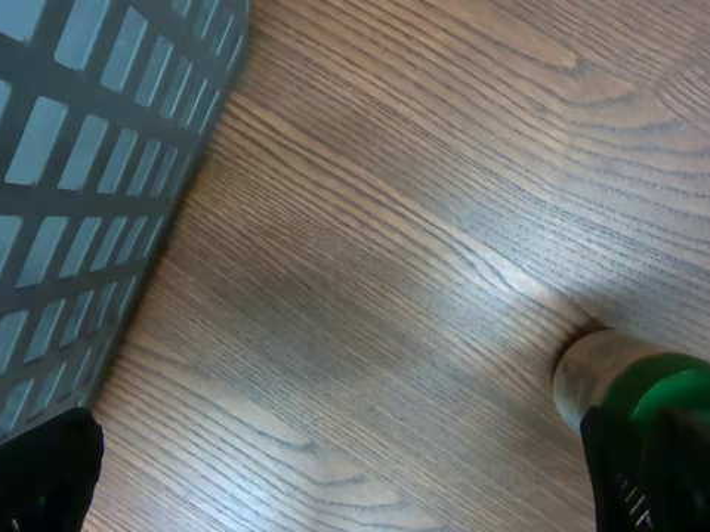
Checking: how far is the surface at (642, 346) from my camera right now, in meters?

0.239 m

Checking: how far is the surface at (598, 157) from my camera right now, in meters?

0.282 m

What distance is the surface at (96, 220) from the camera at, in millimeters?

189 mm

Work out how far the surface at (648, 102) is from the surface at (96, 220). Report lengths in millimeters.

298 mm

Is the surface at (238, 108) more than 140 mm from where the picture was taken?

yes

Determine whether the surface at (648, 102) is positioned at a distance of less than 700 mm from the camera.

yes

